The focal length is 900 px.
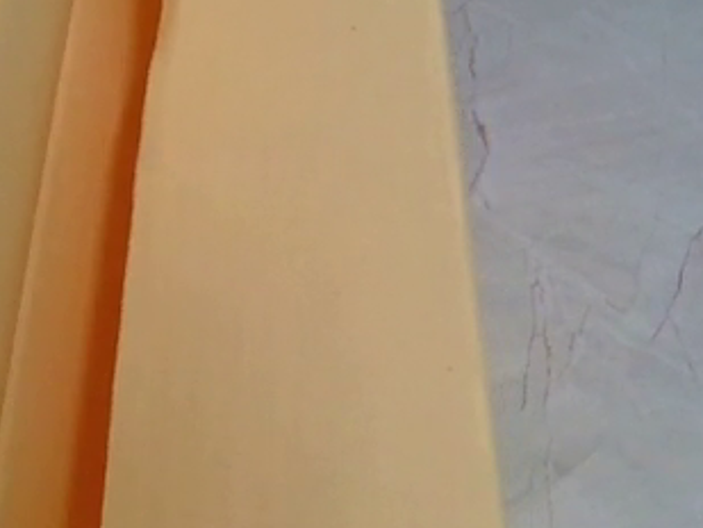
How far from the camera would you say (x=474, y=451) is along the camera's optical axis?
0.086 m

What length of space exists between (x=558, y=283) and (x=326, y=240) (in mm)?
119

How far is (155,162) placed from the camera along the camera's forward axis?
109mm

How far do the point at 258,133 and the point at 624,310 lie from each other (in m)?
0.120

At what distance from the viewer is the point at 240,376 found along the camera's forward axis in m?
0.093

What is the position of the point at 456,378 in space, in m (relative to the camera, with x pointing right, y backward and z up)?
(0.010, -0.090, -0.011)

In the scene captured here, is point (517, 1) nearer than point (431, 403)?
No

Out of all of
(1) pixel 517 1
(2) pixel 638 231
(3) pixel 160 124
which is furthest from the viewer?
(1) pixel 517 1

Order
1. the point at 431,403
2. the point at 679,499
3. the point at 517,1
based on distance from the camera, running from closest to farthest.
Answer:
the point at 431,403 → the point at 679,499 → the point at 517,1

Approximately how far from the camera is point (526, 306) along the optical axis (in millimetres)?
206

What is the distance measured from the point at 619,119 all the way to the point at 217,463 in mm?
172

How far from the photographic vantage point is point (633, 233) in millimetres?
213

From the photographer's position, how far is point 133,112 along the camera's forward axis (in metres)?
0.127

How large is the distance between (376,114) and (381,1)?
0.019 m

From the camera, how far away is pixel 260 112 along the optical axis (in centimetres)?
11.0

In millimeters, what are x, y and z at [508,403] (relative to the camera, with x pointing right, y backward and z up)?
(33, -194, -29)

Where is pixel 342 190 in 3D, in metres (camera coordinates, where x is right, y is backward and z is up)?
(-0.001, -0.103, 0.008)

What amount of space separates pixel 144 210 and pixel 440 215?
3.5 centimetres

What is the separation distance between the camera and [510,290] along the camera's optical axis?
208 mm

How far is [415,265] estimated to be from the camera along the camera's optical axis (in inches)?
3.84

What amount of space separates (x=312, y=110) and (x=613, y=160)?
133 millimetres

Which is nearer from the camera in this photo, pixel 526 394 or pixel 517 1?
pixel 526 394

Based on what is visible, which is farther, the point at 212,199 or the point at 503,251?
the point at 503,251
